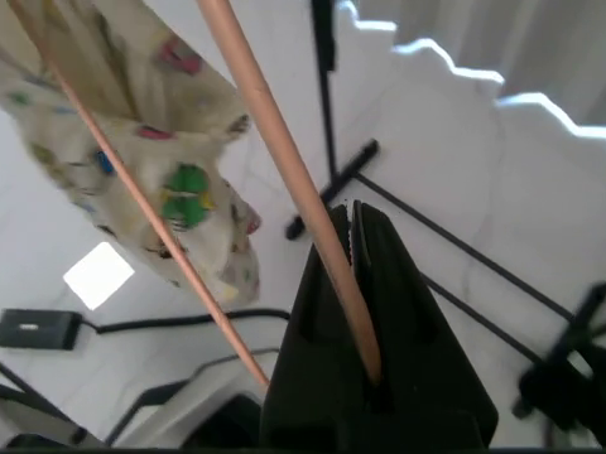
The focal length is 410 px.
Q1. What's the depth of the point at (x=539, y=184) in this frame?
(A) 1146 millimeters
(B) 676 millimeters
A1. (A) 1146 millimeters

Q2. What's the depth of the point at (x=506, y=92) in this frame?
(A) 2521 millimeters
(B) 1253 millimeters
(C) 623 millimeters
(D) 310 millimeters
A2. (B) 1253 millimeters

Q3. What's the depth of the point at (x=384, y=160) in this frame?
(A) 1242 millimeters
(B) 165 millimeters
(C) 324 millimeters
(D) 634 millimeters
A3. (A) 1242 millimeters

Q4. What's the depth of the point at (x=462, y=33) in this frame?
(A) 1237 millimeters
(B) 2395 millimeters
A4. (A) 1237 millimeters

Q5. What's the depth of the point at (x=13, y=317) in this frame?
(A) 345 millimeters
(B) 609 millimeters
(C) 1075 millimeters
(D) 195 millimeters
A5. (C) 1075 millimeters

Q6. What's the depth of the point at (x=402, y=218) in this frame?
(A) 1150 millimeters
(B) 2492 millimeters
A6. (A) 1150 millimeters

